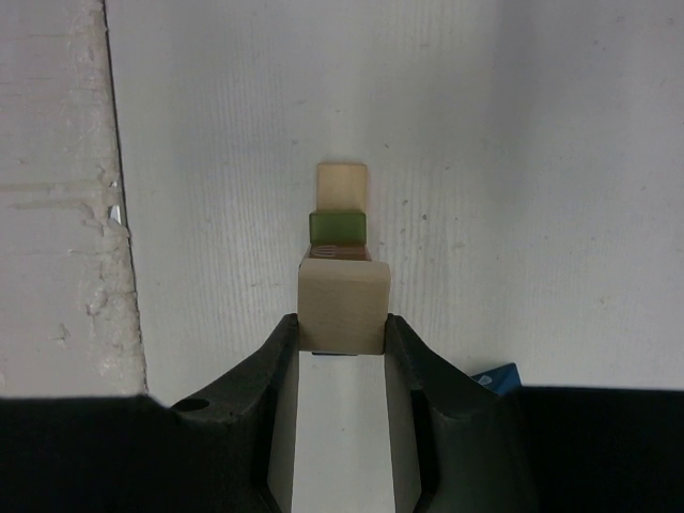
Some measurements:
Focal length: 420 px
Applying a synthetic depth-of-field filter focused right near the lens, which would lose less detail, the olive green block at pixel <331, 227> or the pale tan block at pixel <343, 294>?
the pale tan block
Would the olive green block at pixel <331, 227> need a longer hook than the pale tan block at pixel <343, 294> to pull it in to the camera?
yes
